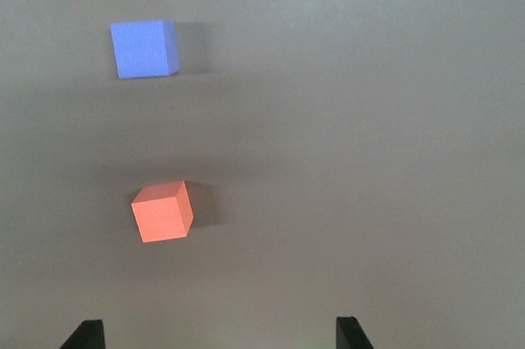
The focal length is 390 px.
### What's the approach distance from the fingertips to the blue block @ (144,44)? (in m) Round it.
The blue block @ (144,44): 0.30 metres.

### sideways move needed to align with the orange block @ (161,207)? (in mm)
98 millimetres to the left, more or less.

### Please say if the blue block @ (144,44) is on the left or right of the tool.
That's left.

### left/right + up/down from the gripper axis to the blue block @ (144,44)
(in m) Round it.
It's 0.10 metres to the left and 0.18 metres up.

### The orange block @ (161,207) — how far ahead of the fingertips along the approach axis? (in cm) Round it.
35 centimetres.

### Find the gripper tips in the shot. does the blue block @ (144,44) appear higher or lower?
In the shot, the blue block @ (144,44) appears higher than the gripper tips.

